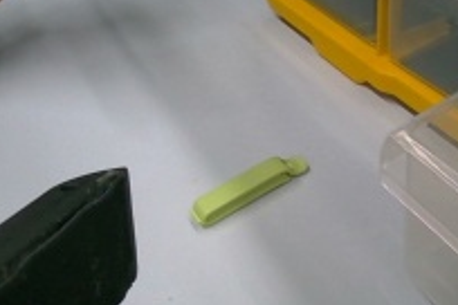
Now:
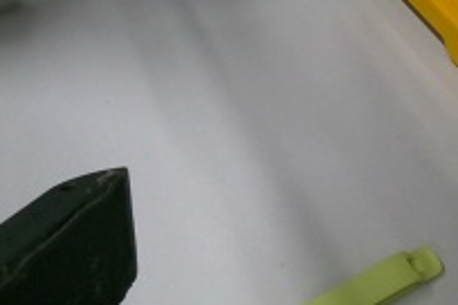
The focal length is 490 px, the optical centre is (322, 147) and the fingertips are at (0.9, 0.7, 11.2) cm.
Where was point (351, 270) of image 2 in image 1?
[241, 171]
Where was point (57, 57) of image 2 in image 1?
[20, 80]
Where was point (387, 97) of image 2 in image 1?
[272, 80]
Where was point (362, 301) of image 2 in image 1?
[249, 184]
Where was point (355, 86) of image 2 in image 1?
[250, 76]
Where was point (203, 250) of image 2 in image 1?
[136, 179]
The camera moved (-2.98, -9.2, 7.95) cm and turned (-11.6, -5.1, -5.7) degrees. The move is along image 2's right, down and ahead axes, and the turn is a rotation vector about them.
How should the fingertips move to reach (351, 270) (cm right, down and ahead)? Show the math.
Same point in image 1: (241, 171)
Lens distortion: small
With the camera's turn undone = (241, 171) rotated by (11.6, 5.1, 5.7) degrees = (288, 65)
Shift in y = 65 - 270 = -205 px
Pixels from centre = 65 - 147 = -82 px
Depth = (focal length · move down - pixels from centre · move ahead) / shift = (490 · (-9.2) - (-82) · 7.95) / (-205) = (-4508 - (-651.9)) / (-205) = -3856.1 / (-205) = 18.8 cm
Right of the camera = (x - centre x) · depth / focal length = (351 - 322) · 18.8 / 490 = 1.1 cm
Down from the camera = (y - centre y) · depth / focal length = (270 - 147) · 18.8 / 490 = 4.7 cm
From the fingertips = (right, down, depth) - fingertips = (1.1, 4.7, 18.8) - (0.9, 0.7, 11.2) = (0.2, 4.0, 7.6) cm
Between the fingers? no
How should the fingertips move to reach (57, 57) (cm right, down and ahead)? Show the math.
Same point in image 1: (20, 80)
Lens distortion: small
With the camera's turn undone = (20, 80) rotated by (11.6, 5.1, 5.7) degrees = (76, -48)
Shift in y = -48 - 57 = -105 px
Pixels from centre = -48 - 147 = -195 px
Depth = (focal length · move down - pixels from centre · move ahead) / shift = (490 · (-9.2) - (-195) · 7.95) / (-105) = (-4508 - (-1550.25)) / (-105) = -2957.75 / (-105) = 28.2 cm
Right of the camera ≈ -15.4 cm
Down from the camera ≈ -5.3 cm
From the fingertips = (right, down, depth) - fingertips = (-15.4, -5.3, 28.2) - (0.9, 0.7, 11.2) = (-16.3, -6.0, 17.0) cm
Between the fingers? no
